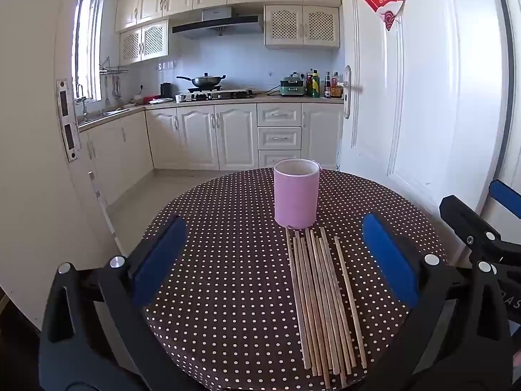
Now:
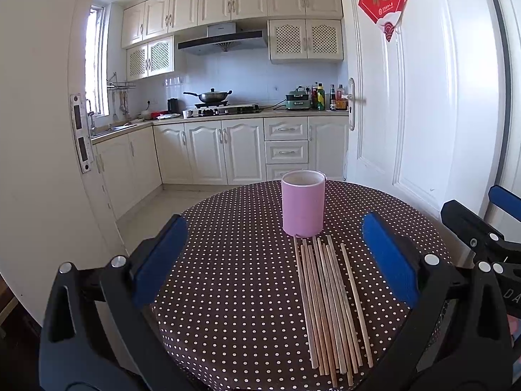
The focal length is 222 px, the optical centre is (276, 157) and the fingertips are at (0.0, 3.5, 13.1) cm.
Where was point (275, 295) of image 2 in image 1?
[267, 291]
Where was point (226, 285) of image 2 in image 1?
[216, 279]
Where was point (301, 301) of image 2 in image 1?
[293, 297]
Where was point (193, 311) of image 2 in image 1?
[182, 307]
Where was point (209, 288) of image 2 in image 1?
[199, 282]
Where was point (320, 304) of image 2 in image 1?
[312, 301]
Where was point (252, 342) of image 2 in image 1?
[242, 340]
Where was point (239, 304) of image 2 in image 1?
[229, 300]
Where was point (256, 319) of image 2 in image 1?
[246, 316]
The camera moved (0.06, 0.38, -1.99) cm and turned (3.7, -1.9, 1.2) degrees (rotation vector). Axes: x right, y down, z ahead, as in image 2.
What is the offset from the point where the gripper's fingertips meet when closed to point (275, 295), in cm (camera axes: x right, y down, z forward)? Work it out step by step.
Same point in image 1: (267, 291)
Lens distortion: too large to triangulate
Depth by eye ≈ 29.2 cm
Right of the camera ≈ -0.1 cm
Down from the camera ≈ 21.1 cm
From the fingertips = (right, down, depth) − fingertips = (-0.1, 21.1, 29.2) − (0.0, 3.5, 13.1) = (-0.1, 17.6, 16.1) cm
Would the fingertips close on that exact spot? no
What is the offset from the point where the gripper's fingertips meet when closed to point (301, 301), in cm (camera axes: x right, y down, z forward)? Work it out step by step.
Same point in image 1: (293, 297)
Lens distortion: too large to triangulate
Depth by eye ≈ 27.9 cm
Right of the camera ≈ 3.7 cm
Down from the camera ≈ 21.3 cm
From the fingertips = (right, down, depth) − fingertips = (3.7, 21.3, 27.9) − (0.0, 3.5, 13.1) = (3.7, 17.8, 14.8) cm
Would the fingertips close on that exact spot? no
